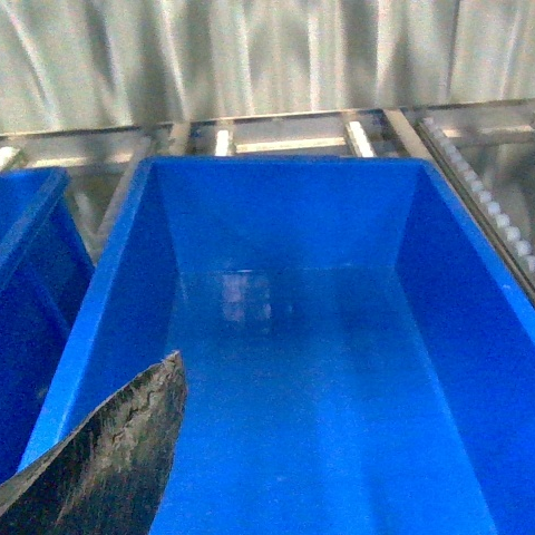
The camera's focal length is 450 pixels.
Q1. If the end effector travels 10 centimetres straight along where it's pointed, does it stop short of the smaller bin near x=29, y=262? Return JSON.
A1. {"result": true}

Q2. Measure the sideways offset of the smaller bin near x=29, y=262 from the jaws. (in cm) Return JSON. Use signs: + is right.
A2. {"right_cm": -27.1}

